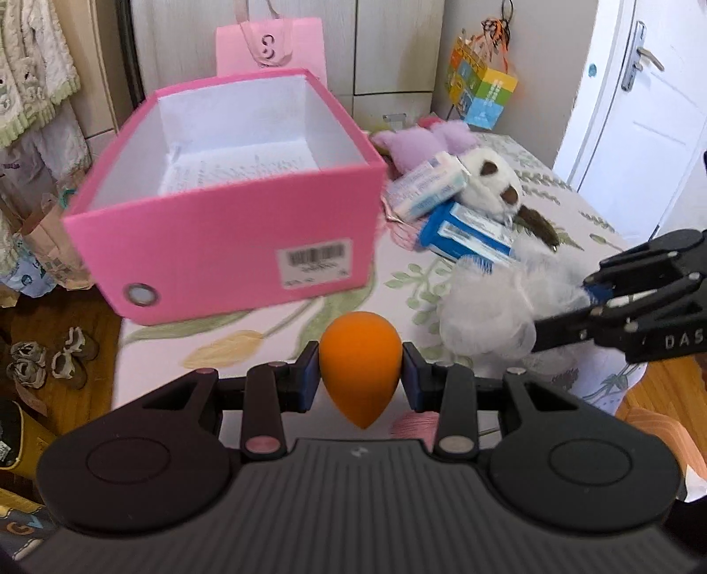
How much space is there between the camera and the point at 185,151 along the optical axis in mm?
384

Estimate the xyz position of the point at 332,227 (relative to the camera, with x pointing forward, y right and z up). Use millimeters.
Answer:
(202, -15, 29)

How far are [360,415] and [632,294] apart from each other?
7.75 inches

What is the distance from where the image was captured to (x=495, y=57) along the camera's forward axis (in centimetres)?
72.3

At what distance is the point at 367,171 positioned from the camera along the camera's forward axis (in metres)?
0.179

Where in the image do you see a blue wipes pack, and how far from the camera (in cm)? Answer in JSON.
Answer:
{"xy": [464, 236], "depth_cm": 27.4}

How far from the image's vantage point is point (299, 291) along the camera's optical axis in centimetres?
23.7

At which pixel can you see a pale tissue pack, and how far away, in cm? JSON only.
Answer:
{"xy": [424, 190], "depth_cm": 29.9}

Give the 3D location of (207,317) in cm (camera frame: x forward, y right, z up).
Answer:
(23.0, -11.3, -3.2)

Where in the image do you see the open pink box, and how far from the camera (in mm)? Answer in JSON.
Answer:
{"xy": [230, 247], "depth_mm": 191}

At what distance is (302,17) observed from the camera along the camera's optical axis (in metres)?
0.768

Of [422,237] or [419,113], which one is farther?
[419,113]

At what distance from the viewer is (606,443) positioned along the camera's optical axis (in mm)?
49

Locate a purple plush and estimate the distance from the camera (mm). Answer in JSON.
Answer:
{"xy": [424, 141], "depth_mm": 331}

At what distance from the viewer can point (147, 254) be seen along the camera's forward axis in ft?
0.567

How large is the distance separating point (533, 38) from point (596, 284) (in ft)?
2.667

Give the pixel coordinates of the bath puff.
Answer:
[484,309]

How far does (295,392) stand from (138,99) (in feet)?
2.873

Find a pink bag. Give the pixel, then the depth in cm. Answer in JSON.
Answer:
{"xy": [270, 49], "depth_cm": 73.7}

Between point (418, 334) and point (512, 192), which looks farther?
point (512, 192)

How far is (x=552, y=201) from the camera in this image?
376 mm

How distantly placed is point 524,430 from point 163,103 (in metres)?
0.463

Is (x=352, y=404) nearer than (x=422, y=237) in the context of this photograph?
Yes
